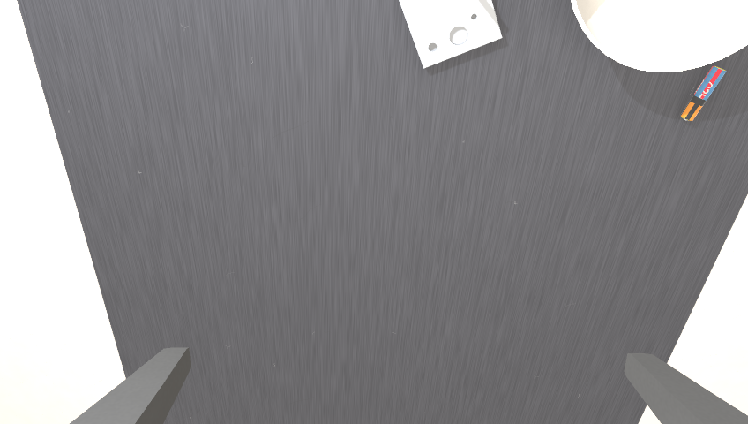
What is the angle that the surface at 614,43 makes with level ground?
about 66 degrees
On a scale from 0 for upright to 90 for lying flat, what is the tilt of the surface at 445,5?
about 90 degrees
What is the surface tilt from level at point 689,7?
about 40 degrees
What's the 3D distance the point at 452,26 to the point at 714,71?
about 0.21 m
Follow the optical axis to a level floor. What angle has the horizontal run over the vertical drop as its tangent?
about 30 degrees
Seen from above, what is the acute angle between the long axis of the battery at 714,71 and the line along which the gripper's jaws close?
about 74 degrees
